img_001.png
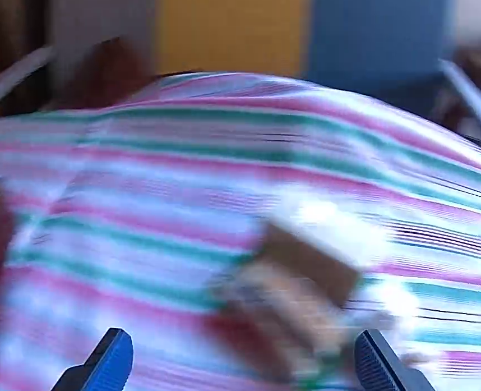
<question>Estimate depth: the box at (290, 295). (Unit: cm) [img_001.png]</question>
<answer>approx. 23.8 centimetres</answer>
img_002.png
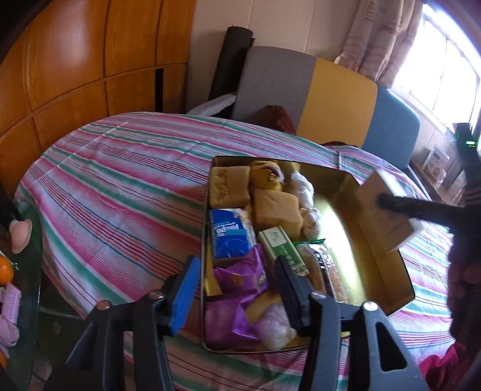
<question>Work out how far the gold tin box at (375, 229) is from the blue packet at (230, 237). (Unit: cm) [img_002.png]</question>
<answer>approx. 24.9 centimetres</answer>
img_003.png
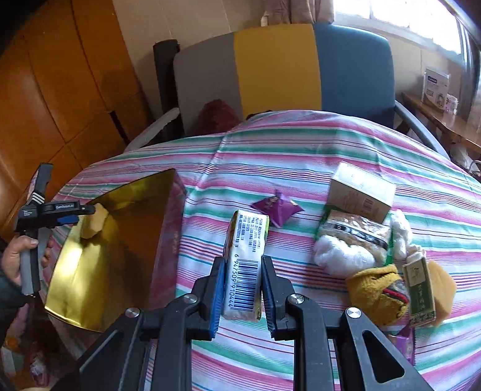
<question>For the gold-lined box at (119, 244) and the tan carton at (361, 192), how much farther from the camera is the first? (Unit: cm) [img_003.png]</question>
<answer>approx. 7.9 centimetres</answer>
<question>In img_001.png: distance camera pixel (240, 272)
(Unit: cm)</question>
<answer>approx. 25.3 centimetres</answer>
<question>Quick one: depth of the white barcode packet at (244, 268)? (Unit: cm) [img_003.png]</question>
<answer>approx. 10.9 centimetres</answer>
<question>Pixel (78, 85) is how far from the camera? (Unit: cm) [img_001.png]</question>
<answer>approx. 91.7 centimetres</answer>
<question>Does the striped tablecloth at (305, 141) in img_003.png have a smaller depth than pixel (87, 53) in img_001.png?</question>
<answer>yep</answer>
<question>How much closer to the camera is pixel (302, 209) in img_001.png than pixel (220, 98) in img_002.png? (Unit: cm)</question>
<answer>55.6 centimetres</answer>
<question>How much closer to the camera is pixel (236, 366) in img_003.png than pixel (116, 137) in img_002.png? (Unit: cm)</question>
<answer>29.1 centimetres</answer>
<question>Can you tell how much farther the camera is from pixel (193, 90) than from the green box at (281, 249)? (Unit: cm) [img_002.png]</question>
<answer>approx. 98.6 centimetres</answer>
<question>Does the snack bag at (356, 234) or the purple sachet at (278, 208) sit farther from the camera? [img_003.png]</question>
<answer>the purple sachet</answer>
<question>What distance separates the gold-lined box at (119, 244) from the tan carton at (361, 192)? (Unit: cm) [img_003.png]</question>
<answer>approx. 40.7 centimetres</answer>
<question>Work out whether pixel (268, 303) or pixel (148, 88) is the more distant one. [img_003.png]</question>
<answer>pixel (148, 88)</answer>
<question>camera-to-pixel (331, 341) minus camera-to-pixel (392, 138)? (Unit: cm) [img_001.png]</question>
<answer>approx. -17.9 centimetres</answer>
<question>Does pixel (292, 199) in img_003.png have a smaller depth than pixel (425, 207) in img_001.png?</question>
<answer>yep</answer>
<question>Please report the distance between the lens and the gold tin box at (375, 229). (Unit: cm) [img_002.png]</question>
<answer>approx. 25.0 centimetres</answer>
